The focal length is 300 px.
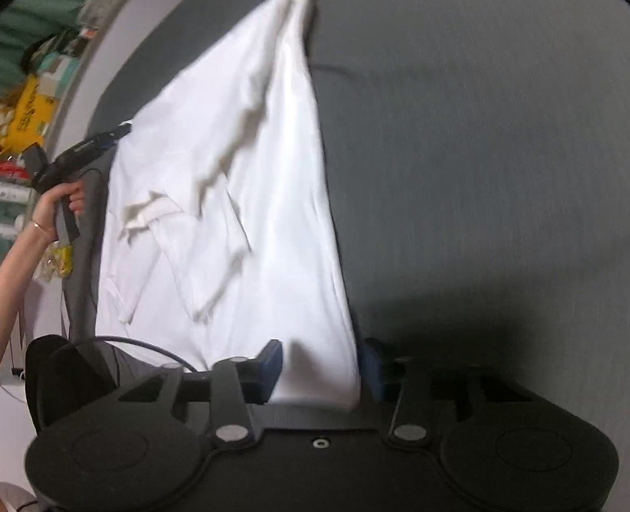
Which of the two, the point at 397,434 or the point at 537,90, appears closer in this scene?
the point at 397,434

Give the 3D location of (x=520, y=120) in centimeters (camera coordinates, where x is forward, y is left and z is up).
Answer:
(12.1, -10.7, 7.3)

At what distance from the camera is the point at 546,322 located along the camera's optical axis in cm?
10.8

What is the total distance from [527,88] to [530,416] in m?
0.162

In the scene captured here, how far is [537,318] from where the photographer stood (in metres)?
0.111

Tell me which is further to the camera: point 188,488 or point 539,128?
point 539,128

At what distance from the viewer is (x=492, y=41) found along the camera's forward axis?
128mm

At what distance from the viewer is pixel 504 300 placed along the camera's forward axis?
0.121 meters

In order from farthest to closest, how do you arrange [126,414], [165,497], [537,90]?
[537,90], [126,414], [165,497]

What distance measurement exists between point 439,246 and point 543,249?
53 mm

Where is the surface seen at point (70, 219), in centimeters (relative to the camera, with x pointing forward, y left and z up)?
(32.4, 34.6, 5.8)

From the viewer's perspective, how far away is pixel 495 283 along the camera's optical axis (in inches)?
4.89

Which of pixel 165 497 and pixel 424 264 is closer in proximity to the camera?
pixel 165 497

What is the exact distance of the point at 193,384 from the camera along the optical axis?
7.9 cm

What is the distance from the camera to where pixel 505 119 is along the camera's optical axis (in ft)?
0.411

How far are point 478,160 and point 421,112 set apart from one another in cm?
4.5

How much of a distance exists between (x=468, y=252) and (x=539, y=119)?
85 mm

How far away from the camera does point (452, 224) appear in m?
0.138

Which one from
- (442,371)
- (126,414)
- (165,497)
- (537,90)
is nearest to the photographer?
(165,497)

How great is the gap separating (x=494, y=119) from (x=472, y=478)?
16.0cm

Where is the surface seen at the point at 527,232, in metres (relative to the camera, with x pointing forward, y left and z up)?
(0.118, -0.100, 0.013)

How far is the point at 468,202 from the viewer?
5.31 inches

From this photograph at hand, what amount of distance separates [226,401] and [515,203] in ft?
0.476
